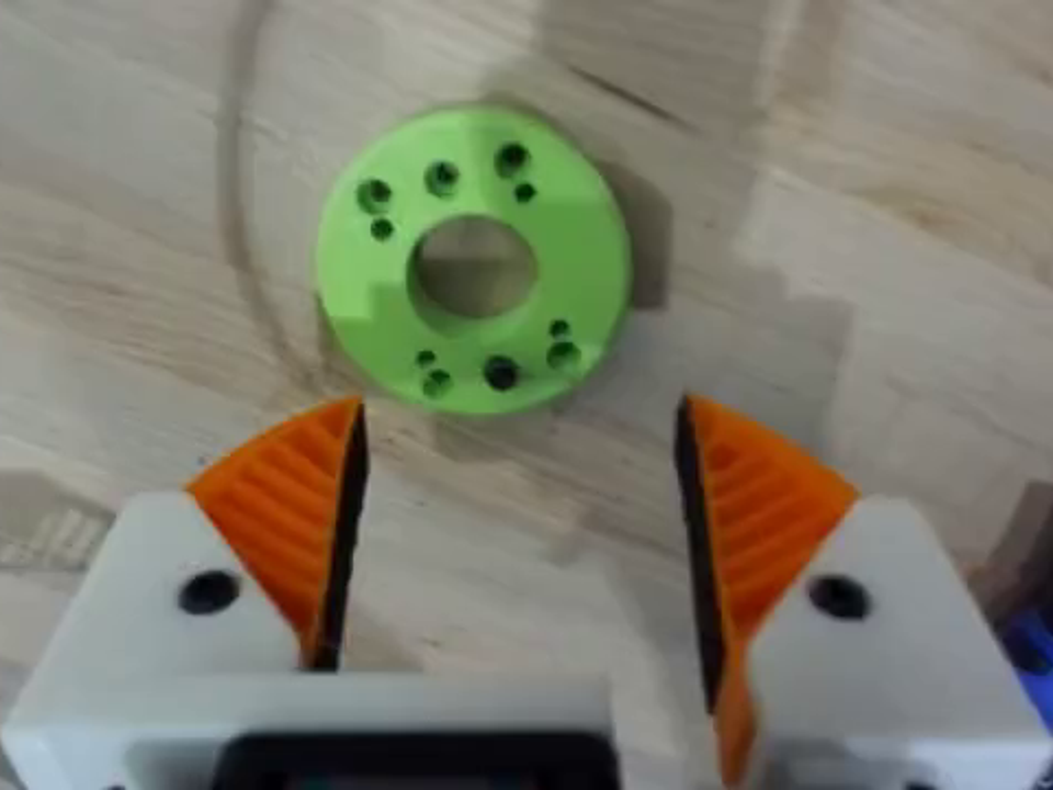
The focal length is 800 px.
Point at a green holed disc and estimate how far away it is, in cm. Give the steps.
Location: (466, 163)
Edges: (316, 261), (628, 261)
Size in the image = 628 - 316 = 312 px
Real size: about 8.6 cm
Distance = focal length * real size / size in the image = 800 * 8.6 / 312 = 22.1 cm
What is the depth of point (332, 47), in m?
0.216
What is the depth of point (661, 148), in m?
0.225
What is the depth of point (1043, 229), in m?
0.232
